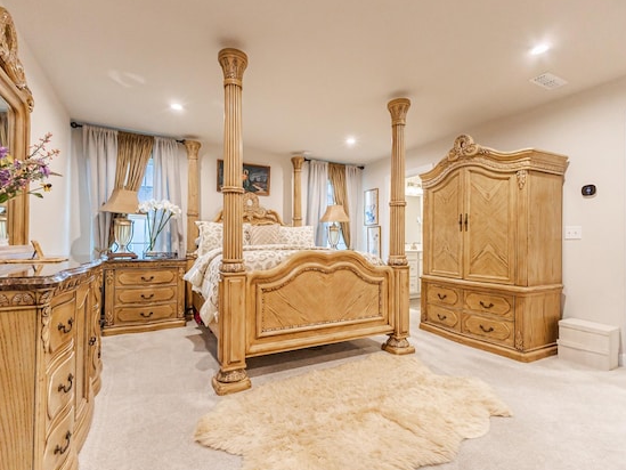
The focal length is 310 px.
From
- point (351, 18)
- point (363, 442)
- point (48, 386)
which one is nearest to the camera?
point (48, 386)

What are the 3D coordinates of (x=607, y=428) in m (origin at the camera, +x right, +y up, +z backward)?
(1.64, -1.08, -1.75)

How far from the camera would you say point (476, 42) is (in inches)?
89.3

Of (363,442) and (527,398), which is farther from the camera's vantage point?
(527,398)

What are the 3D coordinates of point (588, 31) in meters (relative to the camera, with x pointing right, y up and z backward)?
(1.85, 1.36, -2.14)

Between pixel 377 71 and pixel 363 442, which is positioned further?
pixel 377 71

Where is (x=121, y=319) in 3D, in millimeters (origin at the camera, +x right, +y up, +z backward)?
(-2086, -926, -3348)

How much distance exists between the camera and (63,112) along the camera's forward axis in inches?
129

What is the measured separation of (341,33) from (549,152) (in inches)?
90.3

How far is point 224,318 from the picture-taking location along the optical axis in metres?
2.12

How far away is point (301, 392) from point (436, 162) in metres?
3.61

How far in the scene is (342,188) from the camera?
5.75 meters

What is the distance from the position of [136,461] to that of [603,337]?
3426 millimetres

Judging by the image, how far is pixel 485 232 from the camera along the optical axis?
3.11m

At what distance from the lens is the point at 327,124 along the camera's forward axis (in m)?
3.91

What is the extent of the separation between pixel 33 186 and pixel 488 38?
3.40 m

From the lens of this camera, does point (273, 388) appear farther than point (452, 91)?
No

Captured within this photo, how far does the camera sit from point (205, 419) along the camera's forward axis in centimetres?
175

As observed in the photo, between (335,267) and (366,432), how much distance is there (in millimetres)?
1220

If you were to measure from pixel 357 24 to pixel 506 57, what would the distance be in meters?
1.26

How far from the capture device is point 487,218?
3.10 metres

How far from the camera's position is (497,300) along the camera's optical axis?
297 cm

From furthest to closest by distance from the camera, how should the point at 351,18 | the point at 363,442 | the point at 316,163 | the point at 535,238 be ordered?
the point at 316,163
the point at 535,238
the point at 351,18
the point at 363,442
